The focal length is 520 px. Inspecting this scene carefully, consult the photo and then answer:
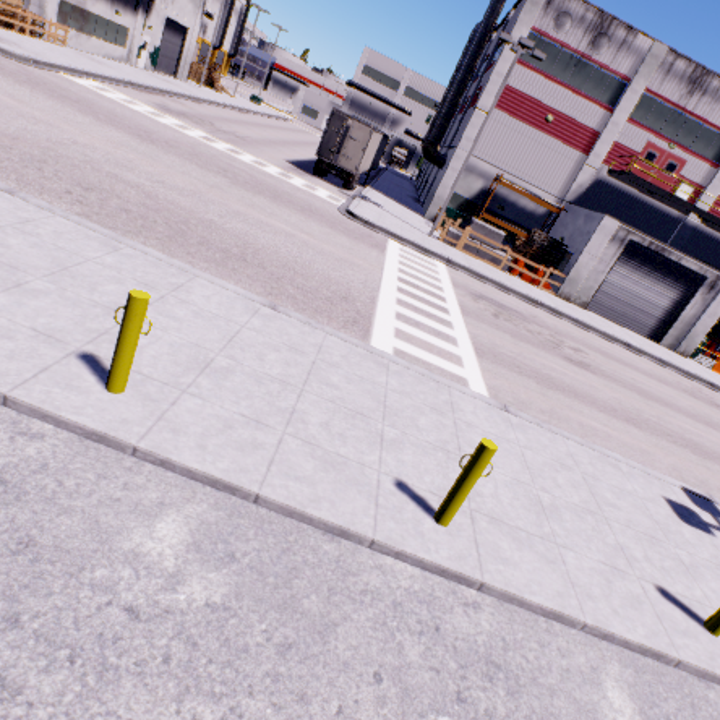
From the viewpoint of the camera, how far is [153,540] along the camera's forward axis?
4.48m

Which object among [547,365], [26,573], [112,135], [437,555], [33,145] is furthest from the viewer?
[112,135]

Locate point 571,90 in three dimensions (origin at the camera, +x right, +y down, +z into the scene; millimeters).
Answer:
(13282, -16826, 32664)

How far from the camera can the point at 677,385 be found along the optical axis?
74.1 feet

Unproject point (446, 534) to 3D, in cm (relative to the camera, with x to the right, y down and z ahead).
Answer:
(102, 205, 599)

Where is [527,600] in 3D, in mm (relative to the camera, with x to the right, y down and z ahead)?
(1849, 2649, 5564)

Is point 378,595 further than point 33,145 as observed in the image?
No

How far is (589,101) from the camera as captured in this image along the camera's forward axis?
32800 mm

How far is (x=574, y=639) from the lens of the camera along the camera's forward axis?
217 inches

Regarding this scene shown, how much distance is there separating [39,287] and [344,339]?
4.95 m

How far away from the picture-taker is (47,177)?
11.9m

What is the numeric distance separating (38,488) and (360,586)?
3007 mm

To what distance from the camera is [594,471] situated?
9.48 meters

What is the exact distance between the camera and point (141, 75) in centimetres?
3907

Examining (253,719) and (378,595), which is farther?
(378,595)

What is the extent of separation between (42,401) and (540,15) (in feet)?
119

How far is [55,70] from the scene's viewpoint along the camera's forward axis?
2527 cm

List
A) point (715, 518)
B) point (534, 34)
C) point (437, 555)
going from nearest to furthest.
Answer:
1. point (437, 555)
2. point (715, 518)
3. point (534, 34)

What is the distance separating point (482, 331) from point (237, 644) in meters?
13.6

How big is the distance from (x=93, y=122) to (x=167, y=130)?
5721mm

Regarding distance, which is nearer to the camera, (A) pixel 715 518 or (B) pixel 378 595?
(B) pixel 378 595

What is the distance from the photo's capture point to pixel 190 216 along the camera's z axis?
13.9 metres

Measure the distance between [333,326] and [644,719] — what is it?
8259mm
